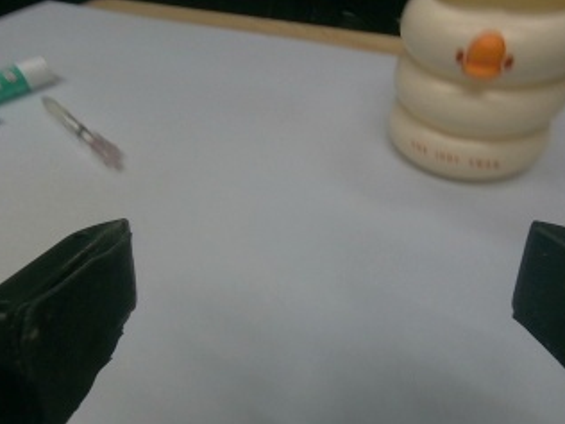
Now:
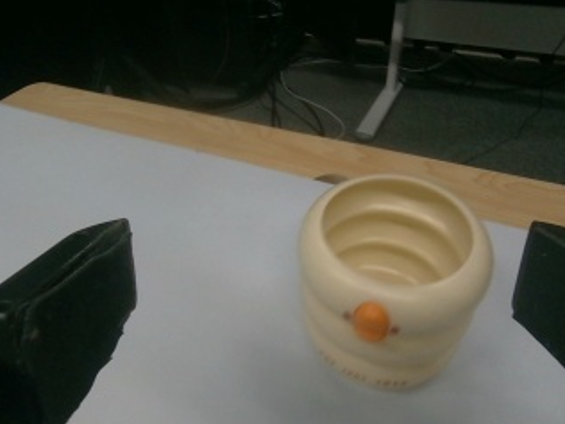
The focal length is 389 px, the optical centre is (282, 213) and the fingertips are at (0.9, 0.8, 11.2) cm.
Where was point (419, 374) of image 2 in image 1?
[514, 153]
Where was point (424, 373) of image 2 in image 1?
[520, 152]
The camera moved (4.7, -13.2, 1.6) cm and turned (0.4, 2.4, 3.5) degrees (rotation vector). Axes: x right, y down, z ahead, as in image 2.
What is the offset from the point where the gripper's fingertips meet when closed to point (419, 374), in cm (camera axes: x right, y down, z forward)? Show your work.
Same point in image 1: (514, 153)
Lens distortion: small
With the camera's turn undone = (514, 153) rotated by (-0.4, -2.4, -3.5) degrees = (488, 144)
Shift in y = 144 - 374 = -230 px
Pixels from centre = 144 - 213 = -69 px
Depth = (focal length * move down - pixels from centre * move ahead) / shift = (389 * (-13.2) - (-69) * 1.6) / (-230) = (-5134.8 - (-110.4)) / (-230) = -5024.4 / (-230) = 21.8 cm
Right of the camera = (x - centre x) * depth / focal length = (419 - 282) * 21.8 / 389 = 7.7 cm
Down from the camera = (y - centre y) * depth / focal length = (374 - 213) * 21.8 / 389 = 9.0 cm
From the fingertips = (right, down, depth) - fingertips = (7.7, 9.0, 21.8) - (0.9, 0.8, 11.2) = (6.8, 8.2, 10.6) cm
Between the fingers? no
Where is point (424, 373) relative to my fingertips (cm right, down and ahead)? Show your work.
Same point in image 1: (520, 152)
Lens distortion: small
With the camera's turn undone = (520, 152) rotated by (-0.4, -2.4, -3.5) degrees = (494, 143)
Shift in y = 143 - 373 = -230 px
Pixels from centre = 143 - 213 = -70 px
Depth = (focal length * move down - pixels from centre * move ahead) / shift = (389 * (-13.2) - (-70) * 1.6) / (-230) = (-5134.8 - (-112)) / (-230) = -5022.8 / (-230) = 21.8 cm
Right of the camera = (x - centre x) * depth / focal length = (424 - 282) * 21.8 / 389 = 8.0 cm
Down from the camera = (y - centre y) * depth / focal length = (373 - 213) * 21.8 / 389 = 9.0 cm
From the fingertips = (right, down, depth) - fingertips = (8.0, 9.0, 21.8) - (0.9, 0.8, 11.2) = (7.1, 8.2, 10.6) cm
Between the fingers? no
